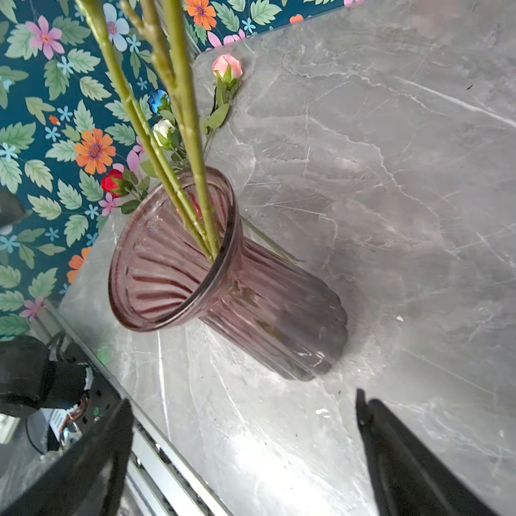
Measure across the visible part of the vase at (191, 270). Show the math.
Real size ≈ 19.7 cm
Opposite edges: (135, 211), (295, 379)
Apparent size = √((295 − 135)² + (379 − 211)²) = 232 px
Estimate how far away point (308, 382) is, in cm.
30.1
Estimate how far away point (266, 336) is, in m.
0.216
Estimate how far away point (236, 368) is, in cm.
35.2
